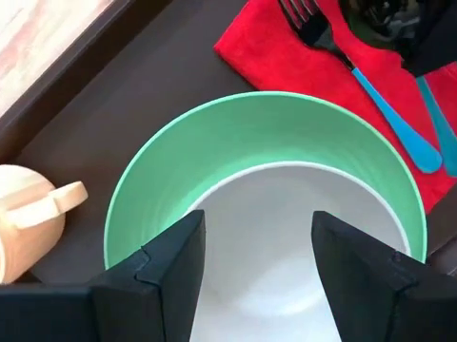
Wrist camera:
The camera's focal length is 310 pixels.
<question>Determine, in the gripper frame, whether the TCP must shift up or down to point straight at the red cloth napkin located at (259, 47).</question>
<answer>Move up.</answer>
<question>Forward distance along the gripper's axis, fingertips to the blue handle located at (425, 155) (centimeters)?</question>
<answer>15.1cm forward.</answer>
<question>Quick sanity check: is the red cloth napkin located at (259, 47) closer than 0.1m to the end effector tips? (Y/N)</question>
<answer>N</answer>
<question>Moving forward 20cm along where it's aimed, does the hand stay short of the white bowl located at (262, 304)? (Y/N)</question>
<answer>N</answer>
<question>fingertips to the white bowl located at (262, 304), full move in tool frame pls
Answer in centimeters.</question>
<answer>Shift 1.3cm right, 14.5cm down and 11.9cm forward.</answer>
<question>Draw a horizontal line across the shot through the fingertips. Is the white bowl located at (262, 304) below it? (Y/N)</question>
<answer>Y.</answer>
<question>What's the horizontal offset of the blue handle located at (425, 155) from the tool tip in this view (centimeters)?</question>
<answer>About 14.8cm right, I think.</answer>
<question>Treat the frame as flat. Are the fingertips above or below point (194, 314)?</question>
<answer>The fingertips appear above point (194, 314) in the frame.</answer>
